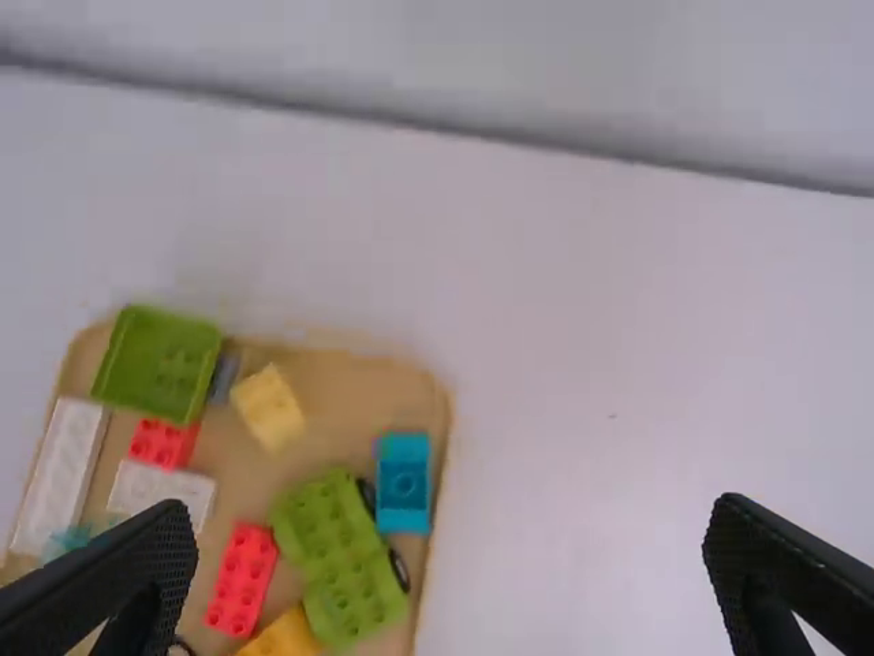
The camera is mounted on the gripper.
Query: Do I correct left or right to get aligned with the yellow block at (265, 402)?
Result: left
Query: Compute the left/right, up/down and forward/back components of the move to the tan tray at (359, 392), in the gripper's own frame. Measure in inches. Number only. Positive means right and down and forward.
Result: [-2.4, 4.8, 9.3]
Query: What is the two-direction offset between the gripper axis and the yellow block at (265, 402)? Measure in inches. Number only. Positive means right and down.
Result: [-4.6, 4.6]
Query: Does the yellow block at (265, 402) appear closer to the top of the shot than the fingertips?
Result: yes
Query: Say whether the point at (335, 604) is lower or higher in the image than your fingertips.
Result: lower
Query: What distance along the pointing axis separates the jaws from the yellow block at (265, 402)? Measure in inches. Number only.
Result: 8.5
